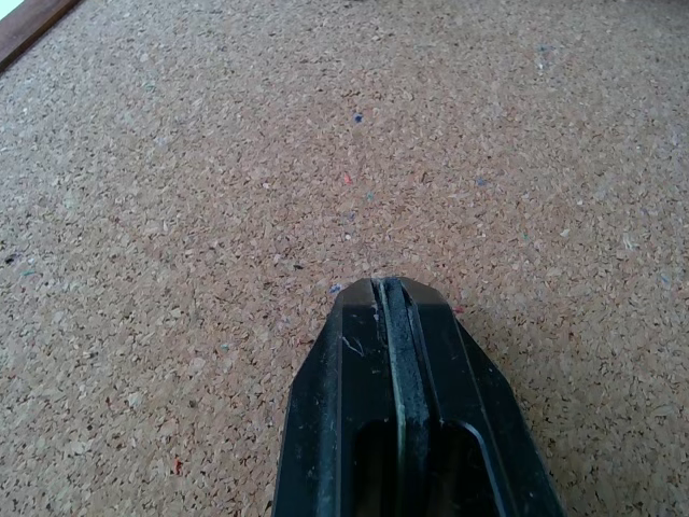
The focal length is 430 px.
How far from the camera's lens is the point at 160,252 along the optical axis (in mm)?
115

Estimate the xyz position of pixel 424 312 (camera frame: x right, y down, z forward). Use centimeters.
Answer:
(1.5, 1.0, 7.8)

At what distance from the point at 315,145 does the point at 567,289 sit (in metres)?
0.08

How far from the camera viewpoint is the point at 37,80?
15.1 cm

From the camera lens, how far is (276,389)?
9.7cm

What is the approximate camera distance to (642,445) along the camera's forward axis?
9.1 cm

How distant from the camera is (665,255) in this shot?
0.11 metres

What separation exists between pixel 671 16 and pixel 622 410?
16.2cm

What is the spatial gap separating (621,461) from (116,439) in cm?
10.9

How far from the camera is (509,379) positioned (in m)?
0.10

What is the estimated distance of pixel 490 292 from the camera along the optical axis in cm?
10.8

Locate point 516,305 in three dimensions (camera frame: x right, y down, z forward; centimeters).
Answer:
(4.3, 1.1, 10.7)

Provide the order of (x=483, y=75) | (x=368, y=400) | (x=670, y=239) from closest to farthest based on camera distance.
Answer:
(x=368, y=400) < (x=670, y=239) < (x=483, y=75)

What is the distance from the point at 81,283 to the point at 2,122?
0.248 feet

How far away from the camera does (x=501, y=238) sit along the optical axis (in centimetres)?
11.6

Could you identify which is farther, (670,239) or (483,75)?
(483,75)

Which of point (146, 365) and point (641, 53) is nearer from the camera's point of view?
point (146, 365)

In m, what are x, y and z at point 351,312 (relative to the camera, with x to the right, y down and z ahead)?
(0.001, 0.010, 0.080)

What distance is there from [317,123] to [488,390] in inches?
4.04

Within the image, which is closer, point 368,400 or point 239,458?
point 368,400

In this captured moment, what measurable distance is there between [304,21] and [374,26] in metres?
0.03

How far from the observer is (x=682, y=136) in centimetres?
13.5

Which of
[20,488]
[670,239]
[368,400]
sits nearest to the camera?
[368,400]
